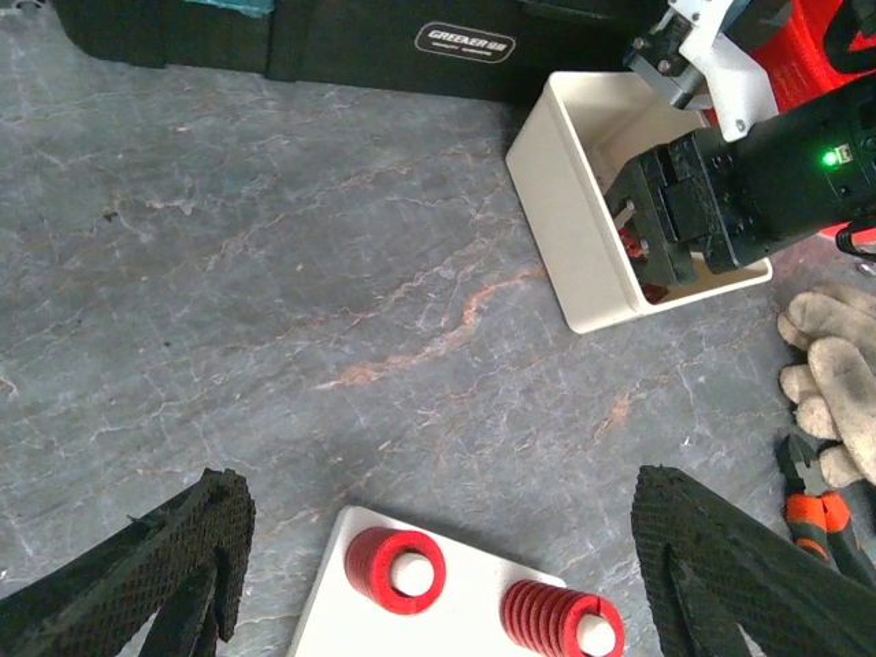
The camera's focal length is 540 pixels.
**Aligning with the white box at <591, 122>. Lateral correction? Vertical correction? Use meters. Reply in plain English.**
About 0.094 meters to the right and 0.046 meters up.

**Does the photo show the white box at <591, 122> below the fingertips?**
No.

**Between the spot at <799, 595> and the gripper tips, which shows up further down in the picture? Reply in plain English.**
The spot at <799, 595> is further down in the picture.

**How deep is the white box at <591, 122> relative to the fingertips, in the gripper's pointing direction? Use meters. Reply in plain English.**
0.315 meters along the approach axis.

